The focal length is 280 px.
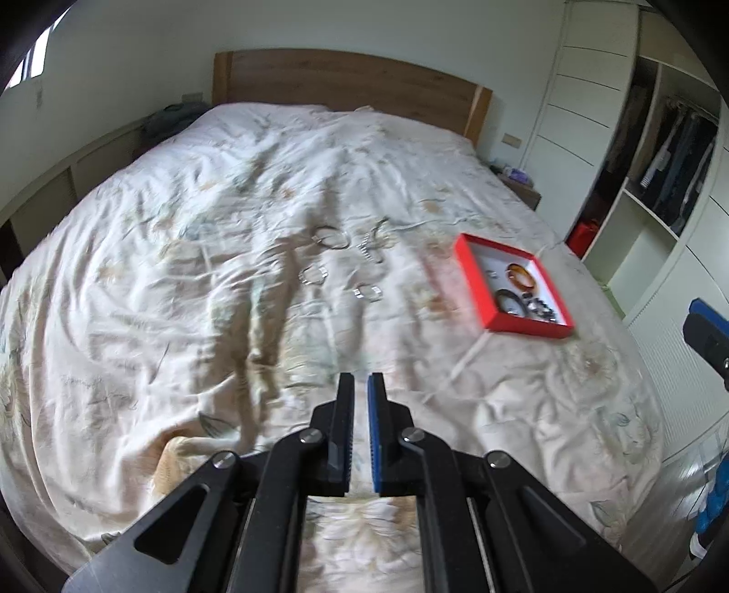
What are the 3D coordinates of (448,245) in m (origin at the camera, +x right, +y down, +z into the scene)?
(0.178, -0.126, 0.542)

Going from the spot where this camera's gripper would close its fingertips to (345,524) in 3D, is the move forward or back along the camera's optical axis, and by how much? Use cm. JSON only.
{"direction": "forward", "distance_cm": 5.8}

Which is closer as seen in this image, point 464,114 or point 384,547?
point 384,547

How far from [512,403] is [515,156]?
7.401 ft

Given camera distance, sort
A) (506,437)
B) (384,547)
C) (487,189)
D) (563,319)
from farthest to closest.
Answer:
(487,189), (563,319), (506,437), (384,547)

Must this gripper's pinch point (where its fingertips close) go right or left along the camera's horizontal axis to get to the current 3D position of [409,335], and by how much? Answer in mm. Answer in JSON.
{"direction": "right", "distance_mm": 65}

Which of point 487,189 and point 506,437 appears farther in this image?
point 487,189

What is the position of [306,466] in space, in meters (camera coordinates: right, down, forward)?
(-0.015, 0.045, 0.069)

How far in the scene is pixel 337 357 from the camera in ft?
1.07

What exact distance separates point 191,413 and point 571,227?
6.587ft

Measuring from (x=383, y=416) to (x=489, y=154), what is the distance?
2323 millimetres

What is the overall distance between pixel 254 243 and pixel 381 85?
165.1 cm

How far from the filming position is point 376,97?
56.58 inches

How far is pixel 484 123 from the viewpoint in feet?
5.24

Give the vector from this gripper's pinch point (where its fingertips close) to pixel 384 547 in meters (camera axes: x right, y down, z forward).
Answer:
(0.020, 0.169, 0.041)

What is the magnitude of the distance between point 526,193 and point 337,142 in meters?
1.43

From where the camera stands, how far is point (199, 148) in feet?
2.63

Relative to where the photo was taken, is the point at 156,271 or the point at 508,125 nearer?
the point at 156,271

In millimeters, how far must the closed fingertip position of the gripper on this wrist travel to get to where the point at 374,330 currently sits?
238

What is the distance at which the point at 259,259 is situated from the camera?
0.39 metres

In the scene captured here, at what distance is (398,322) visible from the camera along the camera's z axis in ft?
1.24

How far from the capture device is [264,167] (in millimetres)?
701

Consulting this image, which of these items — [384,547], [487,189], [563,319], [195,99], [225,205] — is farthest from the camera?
[195,99]

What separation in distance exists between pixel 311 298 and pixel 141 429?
279mm

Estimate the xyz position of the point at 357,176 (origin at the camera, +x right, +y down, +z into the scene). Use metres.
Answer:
(-0.009, -0.361, 0.715)

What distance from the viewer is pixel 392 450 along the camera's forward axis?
73 mm

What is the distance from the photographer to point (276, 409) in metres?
0.27
